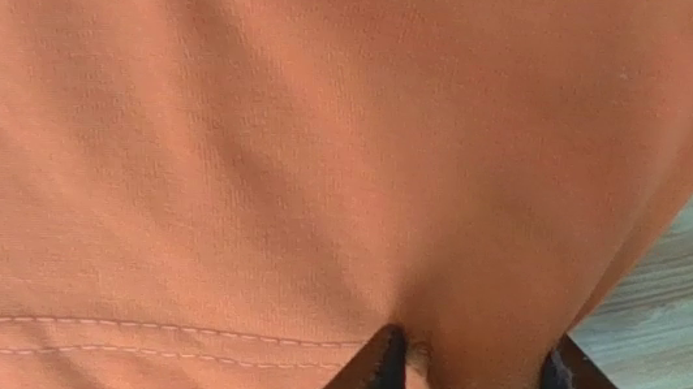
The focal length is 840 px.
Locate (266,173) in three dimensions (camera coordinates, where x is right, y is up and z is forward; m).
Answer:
(-0.012, 0.003, 0.133)

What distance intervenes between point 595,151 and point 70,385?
106 millimetres

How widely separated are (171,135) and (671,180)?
0.076m

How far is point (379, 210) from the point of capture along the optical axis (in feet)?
0.438

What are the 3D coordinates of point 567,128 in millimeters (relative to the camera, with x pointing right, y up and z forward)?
(32, 10, 120)

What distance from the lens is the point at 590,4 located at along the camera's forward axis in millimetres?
111

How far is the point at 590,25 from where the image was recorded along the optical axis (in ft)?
0.370

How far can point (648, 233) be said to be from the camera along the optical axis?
13.1 centimetres

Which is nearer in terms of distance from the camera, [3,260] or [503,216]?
[503,216]

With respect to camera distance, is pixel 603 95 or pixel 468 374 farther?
pixel 468 374

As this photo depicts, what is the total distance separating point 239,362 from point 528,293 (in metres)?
0.055

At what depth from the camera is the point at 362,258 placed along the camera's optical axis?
139 mm

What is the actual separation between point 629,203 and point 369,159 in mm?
41

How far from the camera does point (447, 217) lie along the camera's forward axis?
0.430 feet

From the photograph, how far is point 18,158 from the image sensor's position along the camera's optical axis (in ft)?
0.461

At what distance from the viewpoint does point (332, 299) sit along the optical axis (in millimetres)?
144
